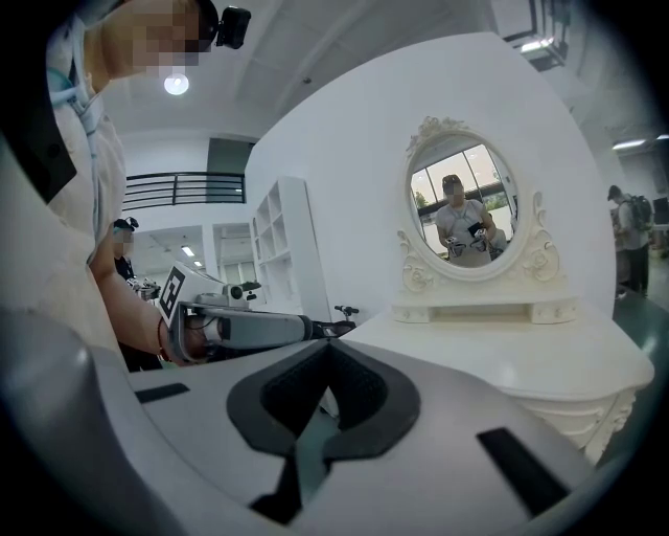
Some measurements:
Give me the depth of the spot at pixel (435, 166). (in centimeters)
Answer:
approx. 56.0 cm
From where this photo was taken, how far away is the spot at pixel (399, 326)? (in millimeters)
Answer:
approx. 627 mm
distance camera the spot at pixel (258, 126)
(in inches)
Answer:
approx. 123.7 in
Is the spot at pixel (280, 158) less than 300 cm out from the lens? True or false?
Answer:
true
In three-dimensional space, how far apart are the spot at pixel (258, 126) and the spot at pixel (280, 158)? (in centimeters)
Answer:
approx. 308.7 cm
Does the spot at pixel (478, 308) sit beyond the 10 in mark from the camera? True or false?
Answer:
true
